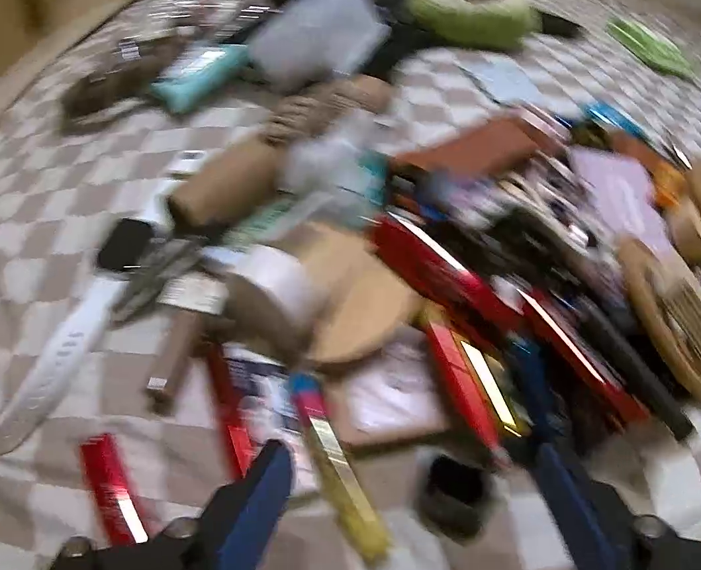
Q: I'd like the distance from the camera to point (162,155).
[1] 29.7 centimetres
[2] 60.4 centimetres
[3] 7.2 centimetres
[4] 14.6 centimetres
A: [1]
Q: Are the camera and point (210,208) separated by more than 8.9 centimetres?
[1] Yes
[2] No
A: [1]
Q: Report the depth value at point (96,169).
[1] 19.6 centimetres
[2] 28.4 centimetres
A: [2]
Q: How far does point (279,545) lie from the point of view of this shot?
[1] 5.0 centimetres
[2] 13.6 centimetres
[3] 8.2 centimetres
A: [2]
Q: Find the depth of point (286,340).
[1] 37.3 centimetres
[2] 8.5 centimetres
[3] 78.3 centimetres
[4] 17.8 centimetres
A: [4]
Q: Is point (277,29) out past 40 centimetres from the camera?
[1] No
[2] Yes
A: [1]
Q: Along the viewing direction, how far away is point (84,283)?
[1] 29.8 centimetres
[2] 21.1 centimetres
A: [2]
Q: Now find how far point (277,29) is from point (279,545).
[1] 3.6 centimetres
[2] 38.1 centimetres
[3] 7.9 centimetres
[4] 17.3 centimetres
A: [2]
